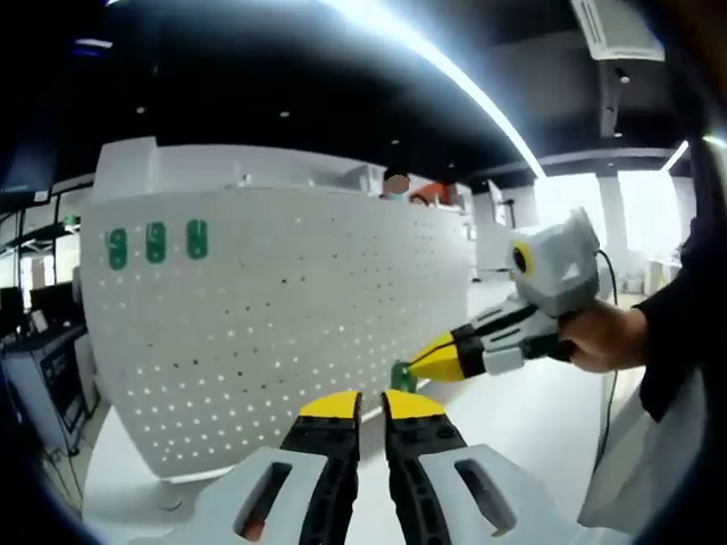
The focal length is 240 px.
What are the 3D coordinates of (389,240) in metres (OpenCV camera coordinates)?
(0.035, -0.061, 0.397)

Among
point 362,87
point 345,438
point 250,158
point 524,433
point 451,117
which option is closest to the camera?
point 345,438

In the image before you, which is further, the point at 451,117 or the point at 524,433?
the point at 451,117

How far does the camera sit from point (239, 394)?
243mm

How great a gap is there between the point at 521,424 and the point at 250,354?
411 millimetres

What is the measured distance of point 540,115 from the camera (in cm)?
224.0

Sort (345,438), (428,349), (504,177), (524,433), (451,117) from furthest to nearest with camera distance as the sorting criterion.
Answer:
(504,177) → (451,117) → (524,433) → (428,349) → (345,438)

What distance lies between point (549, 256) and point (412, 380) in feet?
0.506

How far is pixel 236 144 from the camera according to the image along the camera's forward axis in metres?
2.212

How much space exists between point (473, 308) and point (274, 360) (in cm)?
98.5

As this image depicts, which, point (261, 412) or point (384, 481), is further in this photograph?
point (261, 412)

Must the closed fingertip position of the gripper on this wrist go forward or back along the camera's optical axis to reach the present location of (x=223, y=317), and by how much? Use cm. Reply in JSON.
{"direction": "forward", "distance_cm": 11.2}

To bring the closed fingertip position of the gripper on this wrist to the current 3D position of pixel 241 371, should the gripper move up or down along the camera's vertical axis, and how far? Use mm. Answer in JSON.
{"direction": "down", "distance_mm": 64}

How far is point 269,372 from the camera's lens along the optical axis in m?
0.271

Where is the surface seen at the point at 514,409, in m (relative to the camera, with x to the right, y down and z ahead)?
(0.253, 0.229, 0.316)

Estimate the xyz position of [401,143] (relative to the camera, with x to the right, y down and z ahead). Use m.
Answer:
(0.474, -1.895, 3.039)

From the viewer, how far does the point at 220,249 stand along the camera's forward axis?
23.4 centimetres

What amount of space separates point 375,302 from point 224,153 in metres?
2.805

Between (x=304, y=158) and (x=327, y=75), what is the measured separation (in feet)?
4.088

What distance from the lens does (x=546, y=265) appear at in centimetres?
13.6

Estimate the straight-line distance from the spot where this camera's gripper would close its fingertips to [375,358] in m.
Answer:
0.273

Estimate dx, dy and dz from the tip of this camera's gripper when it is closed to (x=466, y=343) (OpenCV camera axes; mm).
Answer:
(81, 3, 53)

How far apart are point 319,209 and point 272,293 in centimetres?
12.8

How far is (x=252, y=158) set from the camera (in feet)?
7.712

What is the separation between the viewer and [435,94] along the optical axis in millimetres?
2123

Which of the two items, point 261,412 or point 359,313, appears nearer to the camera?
point 261,412

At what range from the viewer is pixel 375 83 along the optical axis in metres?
1.887
